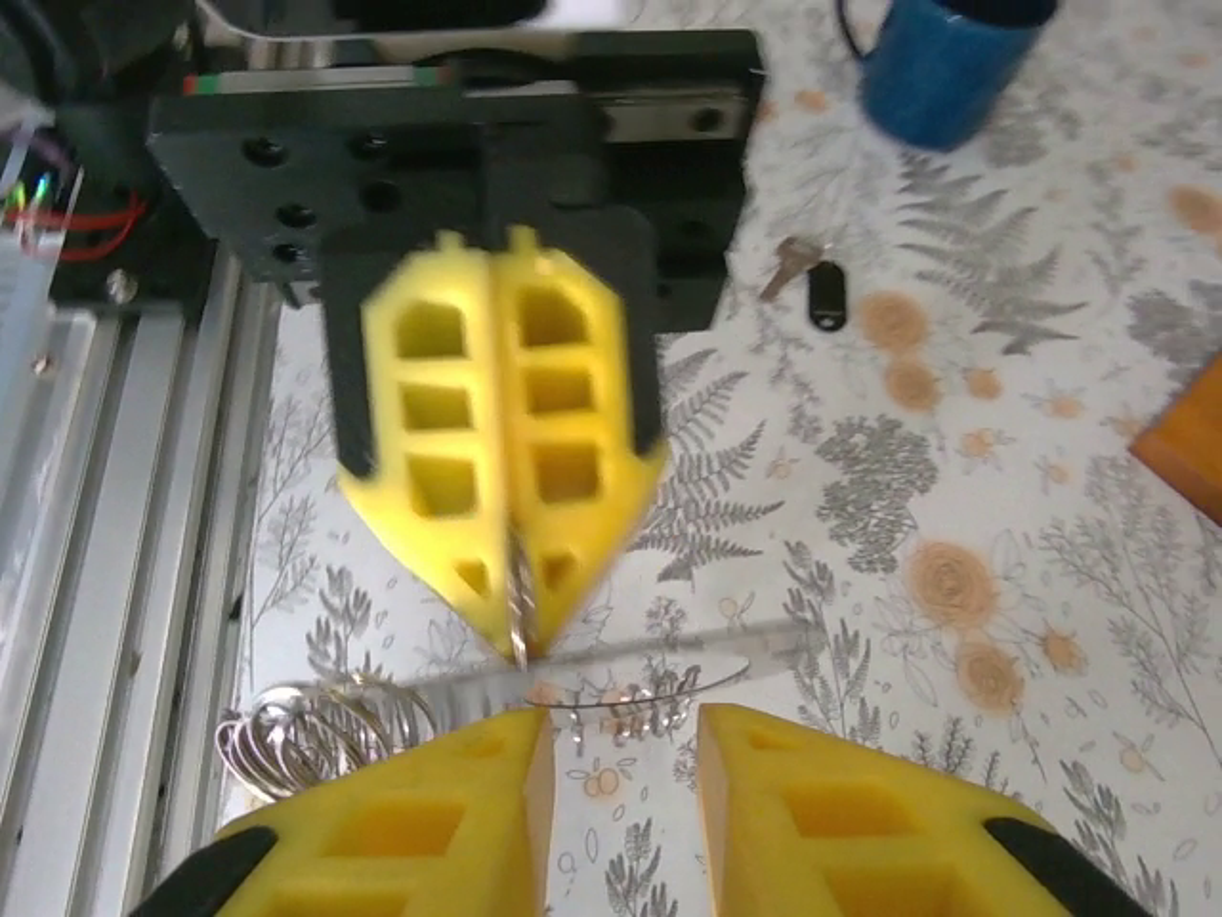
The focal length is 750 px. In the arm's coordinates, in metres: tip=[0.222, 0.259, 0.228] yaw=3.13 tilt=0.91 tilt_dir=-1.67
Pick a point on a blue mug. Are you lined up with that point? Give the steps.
Blue mug: pixel (944, 58)
Where the gripper would land, going straight down: (562, 805)
Offset right in the image ≈ 0.204 m
Offset up in the image ≈ 0.369 m
Image right, in the arm's axes = (cos(yaw), sin(yaw)) = (cos(3.13), sin(3.13)) = (-1.000, 0.012)
Image up, in the arm's axes = (-sin(yaw), cos(yaw)) = (-0.012, -1.000)
Move = offset right × image right + offset up × image up = 0.204 × (-1.000, 0.012) + 0.369 × (-0.012, -1.000) = (-0.208, -0.367) m
Target = tip + move = (0.222, 0.259) + (-0.208, -0.367) = (0.014, -0.108) m
Distance to move = √((-0.208)² + (-0.367)²) = 0.422 m
Lined up (within 0.02 m)? 0.422 ≥ 0.02, so no
